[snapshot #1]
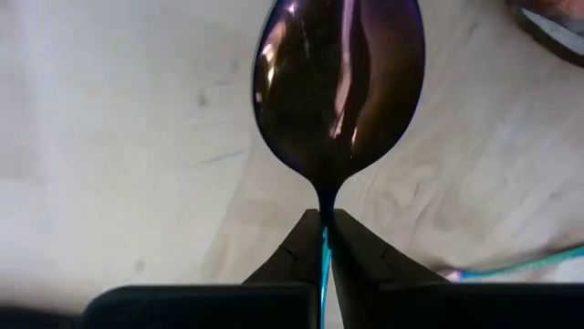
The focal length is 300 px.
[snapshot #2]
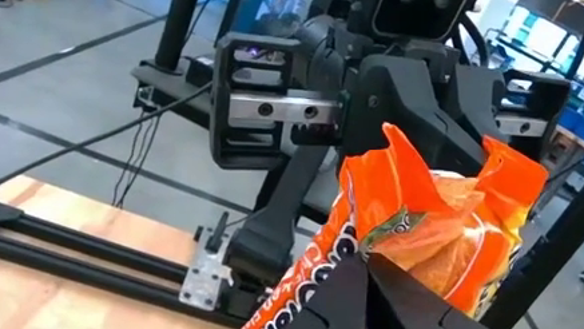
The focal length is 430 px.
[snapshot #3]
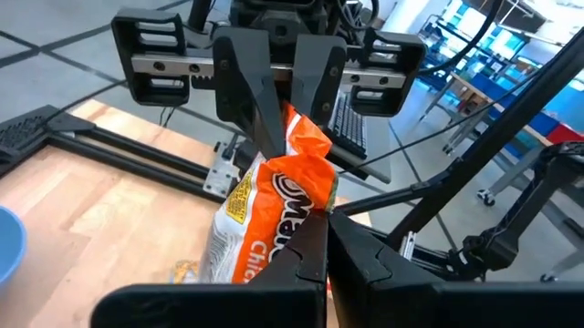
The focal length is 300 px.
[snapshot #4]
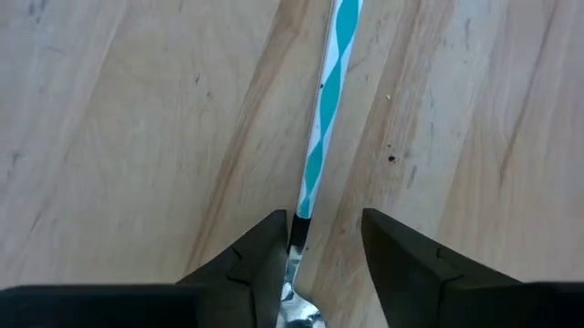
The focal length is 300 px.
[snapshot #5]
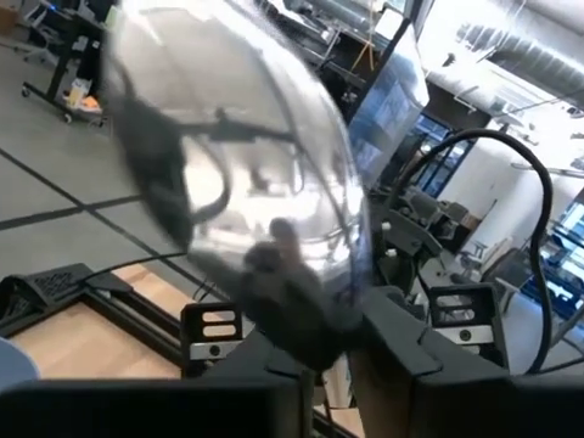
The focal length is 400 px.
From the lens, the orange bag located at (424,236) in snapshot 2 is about 0.101 metres away.
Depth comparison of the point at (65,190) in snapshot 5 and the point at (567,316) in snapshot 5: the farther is the point at (567,316) in snapshot 5.
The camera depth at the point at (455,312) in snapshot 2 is 0.069 metres.
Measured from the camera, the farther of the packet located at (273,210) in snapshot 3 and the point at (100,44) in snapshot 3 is the point at (100,44) in snapshot 3.
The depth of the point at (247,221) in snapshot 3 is 0.114 metres.
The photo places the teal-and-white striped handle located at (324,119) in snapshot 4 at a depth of 0.105 metres.
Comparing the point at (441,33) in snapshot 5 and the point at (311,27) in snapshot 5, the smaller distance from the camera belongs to the point at (441,33) in snapshot 5.
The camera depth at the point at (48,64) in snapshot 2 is 3.068 metres.
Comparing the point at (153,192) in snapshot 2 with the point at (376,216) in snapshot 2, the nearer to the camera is the point at (376,216) in snapshot 2.
